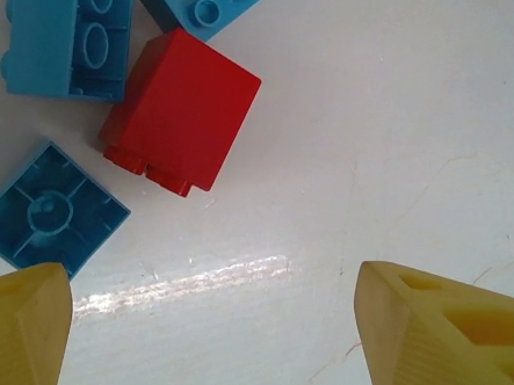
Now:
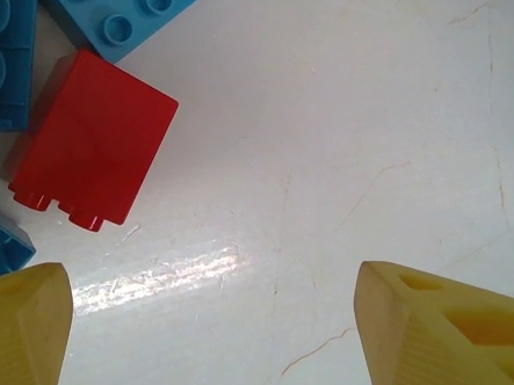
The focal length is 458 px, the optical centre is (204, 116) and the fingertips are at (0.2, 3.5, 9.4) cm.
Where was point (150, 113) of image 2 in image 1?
[236, 89]
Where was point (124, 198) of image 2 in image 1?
[211, 166]
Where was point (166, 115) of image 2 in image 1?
[250, 91]
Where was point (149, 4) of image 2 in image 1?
out of view
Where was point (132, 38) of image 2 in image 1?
[219, 21]
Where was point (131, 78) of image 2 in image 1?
[220, 56]
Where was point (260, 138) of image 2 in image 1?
[331, 122]
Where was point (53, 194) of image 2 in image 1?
[149, 159]
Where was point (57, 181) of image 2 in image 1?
[153, 147]
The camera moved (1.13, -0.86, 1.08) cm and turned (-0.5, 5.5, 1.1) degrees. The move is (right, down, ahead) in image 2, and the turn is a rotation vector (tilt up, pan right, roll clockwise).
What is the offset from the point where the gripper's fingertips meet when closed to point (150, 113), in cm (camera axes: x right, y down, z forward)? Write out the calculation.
Match in image 1: (236, 89)
Lens distortion: small
Corrected for the turn = (236, 89) rotated by (0.5, -5.5, -1.1) degrees = (191, 85)
Disparity in x = 191 - 150 = 41 px
Pixels from centre = 191 - 204 = -13 px
Depth = (focal length * move right - pixels from centre * move ahead) / disparity = (458 * 1.13 - (-13) * 1.08) / 41 = (517.54 - (-14.04)) / 41 = 531.58 / 41 = 13.0 cm
Right of the camera = (x - centre x) * depth / focal length = (150 - 204) * 13.0 / 458 = -1.5 cm
Down from the camera = (y - centre y) * depth / focal length = (113 - 116) * 13.0 / 458 = -0.1 cm
From the fingertips = (right, down, depth) - fingertips = (-1.5, -0.1, 13.0) - (0.2, 3.5, 9.4) = (-1.7, -3.6, 3.6) cm
Between the fingers? no
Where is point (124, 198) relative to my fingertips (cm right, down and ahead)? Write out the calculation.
Match in image 1: (211, 166)
Lens distortion: small
Corrected for the turn = (211, 166) rotated by (0.5, -5.5, -1.1) degrees = (168, 162)
Disparity in x = 168 - 124 = 44 px
Pixels from centre = 168 - 204 = -36 px
Depth = (focal length * move right - pixels from centre * move ahead) / disparity = (458 * 1.13 - (-36) * 1.08) / 44 = (517.54 - (-38.88)) / 44 = 556.42 / 44 = 12.6 cm
Right of the camera = (x - centre x) * depth / focal length = (124 - 204) * 12.6 / 458 = -2.2 cm
Down from the camera = (y - centre y) * depth / focal length = (198 - 116) * 12.6 / 458 = 2.3 cm
From the fingertips = (right, down, depth) - fingertips = (-2.2, 2.3, 12.6) - (0.2, 3.5, 9.4) = (-2.4, -1.2, 3.2) cm
Between the fingers? no
